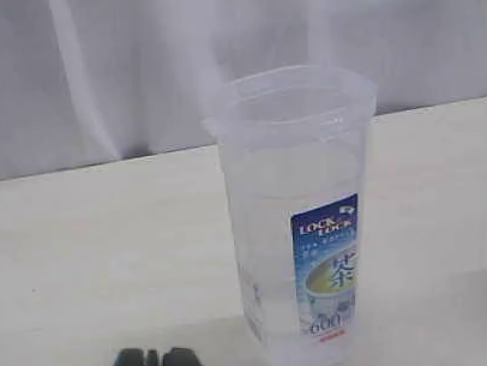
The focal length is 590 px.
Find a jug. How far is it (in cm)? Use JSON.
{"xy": [300, 216], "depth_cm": 29.7}
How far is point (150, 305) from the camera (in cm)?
44.9
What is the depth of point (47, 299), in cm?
47.9
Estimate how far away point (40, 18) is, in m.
0.578
